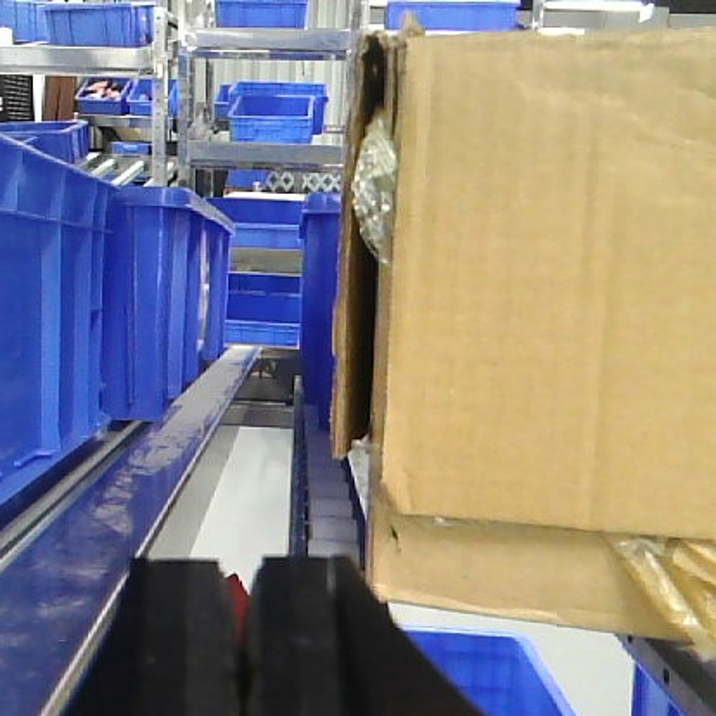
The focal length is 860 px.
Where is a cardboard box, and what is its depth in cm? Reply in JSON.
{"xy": [585, 277], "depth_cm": 26.7}
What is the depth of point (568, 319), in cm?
26.9
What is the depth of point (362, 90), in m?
0.292
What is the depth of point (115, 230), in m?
0.571
